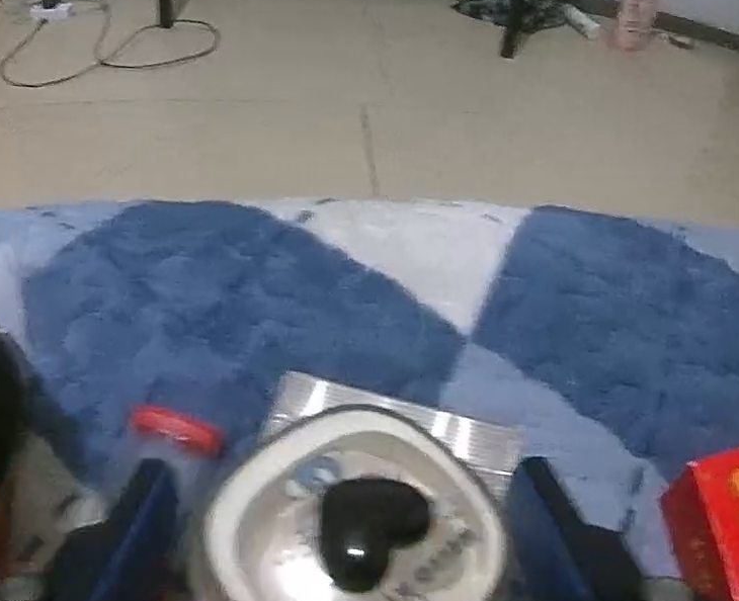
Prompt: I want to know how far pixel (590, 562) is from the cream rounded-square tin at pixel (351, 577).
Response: It's about 1.4in.

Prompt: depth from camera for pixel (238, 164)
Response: The camera is 40.3in from pixel (238, 164).

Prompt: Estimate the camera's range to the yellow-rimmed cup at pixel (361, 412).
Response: No yellow-rimmed cup in view, so I can't say.

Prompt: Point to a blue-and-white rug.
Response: (346, 293)

